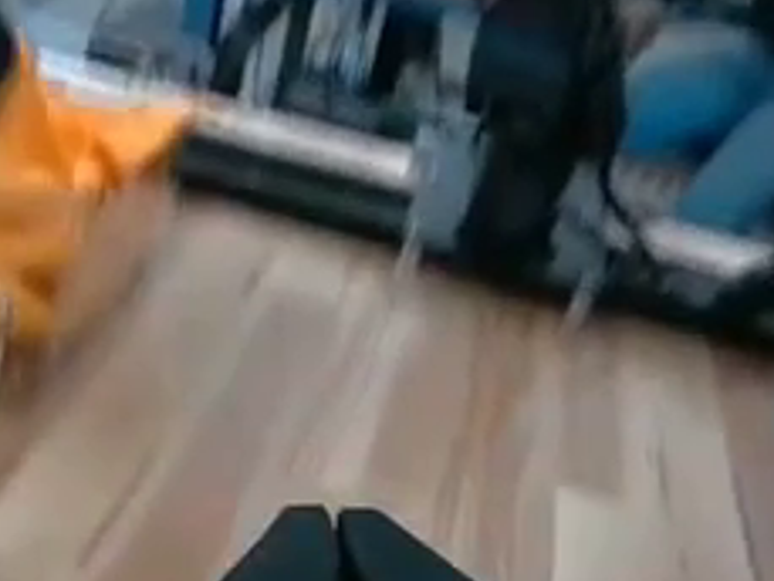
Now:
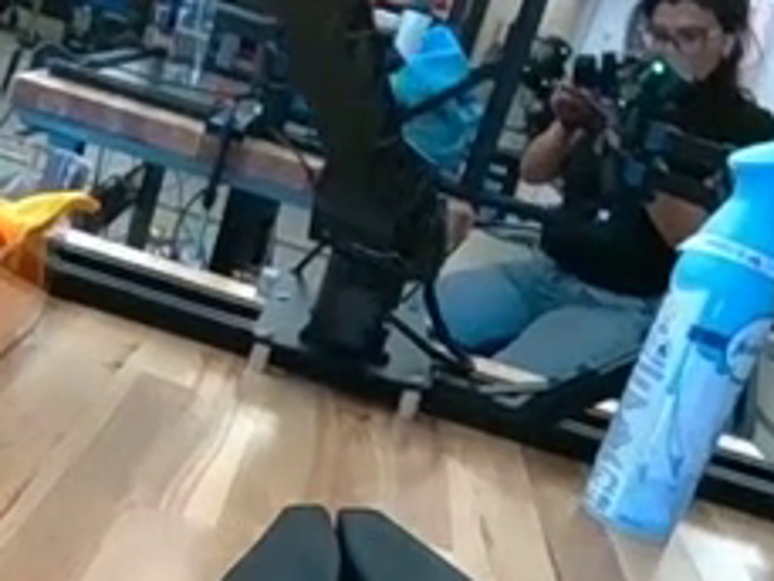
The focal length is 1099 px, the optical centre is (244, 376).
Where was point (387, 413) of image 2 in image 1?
[555, 316]
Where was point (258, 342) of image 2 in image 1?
[410, 240]
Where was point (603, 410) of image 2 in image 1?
out of view
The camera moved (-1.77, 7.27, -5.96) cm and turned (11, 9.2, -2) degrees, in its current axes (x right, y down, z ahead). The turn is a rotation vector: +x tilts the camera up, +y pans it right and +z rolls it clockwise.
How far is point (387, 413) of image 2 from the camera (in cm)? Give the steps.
In image 1: (555, 316)
Lens distortion: small
Corrected for the turn = (555, 316) rotated by (-11, -9.2, 2) degrees = (371, 535)
Shift in y = 535 − 413 = 122 px
Pixels from centre = 535 − 376 = 159 px
Depth = (focal length × move down − pixels from centre × move ahead) ÷ shift = (1099 × 7.27 − 159 × (-5.96)) ÷ 122 = (7989.73 − (-947.64)) ÷ 122 = 8937.37 ÷ 122 = 73.3 cm
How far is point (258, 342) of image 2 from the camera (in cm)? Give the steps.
In image 1: (410, 240)
Lens distortion: small
Corrected for the turn = (410, 240) rotated by (-11, -9.2, 2) degrees = (232, 455)
Shift in y = 455 − 342 = 113 px
Pixels from centre = 455 − 376 = 79 px
Depth = (focal length × move down − pixels from centre × move ahead) ÷ shift = (1099 × 7.27 − 79 × (-5.96)) ÷ 113 = (7989.73 − (-470.84)) ÷ 113 = 8460.57 ÷ 113 = 74.9 cm
